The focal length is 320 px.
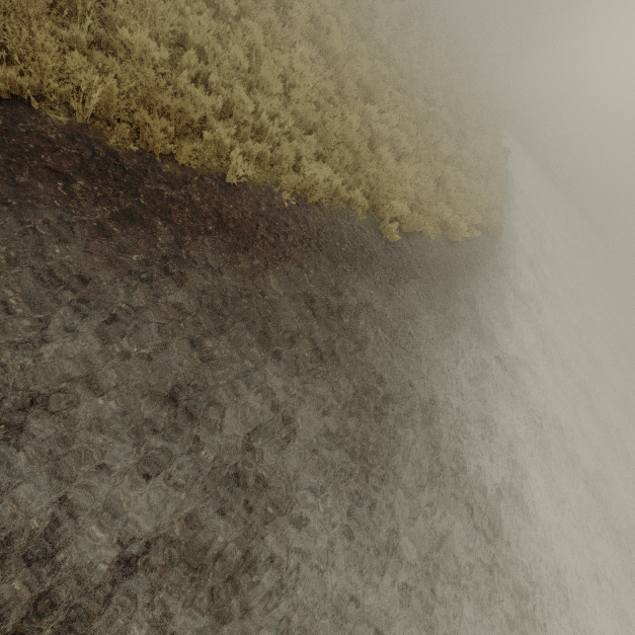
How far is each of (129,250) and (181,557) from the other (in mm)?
3449

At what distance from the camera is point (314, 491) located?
4350 millimetres

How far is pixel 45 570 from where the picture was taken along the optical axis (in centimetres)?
262

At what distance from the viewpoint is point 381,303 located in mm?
6992

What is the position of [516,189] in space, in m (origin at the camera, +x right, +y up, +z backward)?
(13.92, 8.93, -22.78)

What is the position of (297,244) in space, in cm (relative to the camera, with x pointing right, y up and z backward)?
(-38, 134, -599)

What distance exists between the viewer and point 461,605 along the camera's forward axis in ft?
17.1

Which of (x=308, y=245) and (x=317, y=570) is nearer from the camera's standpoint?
(x=317, y=570)

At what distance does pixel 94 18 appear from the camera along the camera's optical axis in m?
5.01

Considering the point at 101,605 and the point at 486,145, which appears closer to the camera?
the point at 101,605

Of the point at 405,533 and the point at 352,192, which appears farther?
the point at 352,192

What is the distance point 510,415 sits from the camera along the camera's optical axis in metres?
8.89

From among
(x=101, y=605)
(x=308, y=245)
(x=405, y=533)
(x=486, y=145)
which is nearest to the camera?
(x=101, y=605)

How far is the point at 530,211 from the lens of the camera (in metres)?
23.3

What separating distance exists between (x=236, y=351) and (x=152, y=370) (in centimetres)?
107

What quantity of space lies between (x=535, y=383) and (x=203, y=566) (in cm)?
1151

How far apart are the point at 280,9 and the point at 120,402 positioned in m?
10.8

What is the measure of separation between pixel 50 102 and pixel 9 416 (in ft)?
12.6

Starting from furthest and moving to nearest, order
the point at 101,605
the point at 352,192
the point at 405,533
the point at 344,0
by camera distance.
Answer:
1. the point at 344,0
2. the point at 352,192
3. the point at 405,533
4. the point at 101,605

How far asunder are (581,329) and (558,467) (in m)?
13.3

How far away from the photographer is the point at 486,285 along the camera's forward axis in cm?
1155

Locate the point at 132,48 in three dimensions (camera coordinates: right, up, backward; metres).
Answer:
(-2.87, 4.17, -5.02)

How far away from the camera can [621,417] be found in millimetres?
16909
